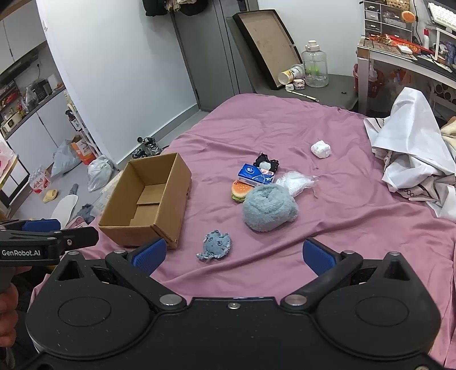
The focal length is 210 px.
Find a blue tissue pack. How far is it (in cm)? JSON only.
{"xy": [255, 176], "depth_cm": 43.7}
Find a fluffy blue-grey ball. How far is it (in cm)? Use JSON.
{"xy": [270, 206], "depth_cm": 34.5}
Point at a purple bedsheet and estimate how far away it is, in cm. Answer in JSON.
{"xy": [352, 211], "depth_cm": 34.7}
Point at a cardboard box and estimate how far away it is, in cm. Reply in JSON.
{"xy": [148, 201], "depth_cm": 51.4}
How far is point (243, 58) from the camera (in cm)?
81.3
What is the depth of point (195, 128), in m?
0.695
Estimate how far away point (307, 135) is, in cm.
54.8
